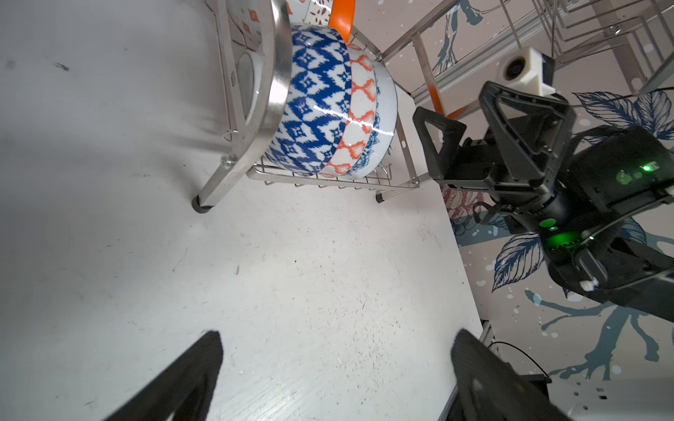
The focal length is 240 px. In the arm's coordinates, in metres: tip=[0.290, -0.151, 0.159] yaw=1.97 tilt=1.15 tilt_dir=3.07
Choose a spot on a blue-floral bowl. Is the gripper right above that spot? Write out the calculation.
Blue-floral bowl: at (310, 132)
Spot straight below the gripper: (199, 341)
Error right in the picture: about 0.002 m
Error up in the picture: about 0.121 m
Picture right, in the arm's axes = (cos(yaw), sin(yaw)) = (cos(1.97), sin(1.97)) = (-0.389, 0.921)
Picture up, in the arm's axes = (-sin(yaw), cos(yaw)) = (-0.921, -0.389)
Move = error right * picture right + error up * picture up = 0.002 * (-0.389, 0.921) + 0.121 * (-0.921, -0.389) = (-0.112, -0.045) m
New position = tip + move = (0.290, -0.151) + (-0.112, -0.045) = (0.178, -0.196) m
Length of the move = sqrt((-0.112)^2 + (-0.045)^2) = 0.121 m
Lined up (within 0.02 m)? 0.121 >= 0.02, so no
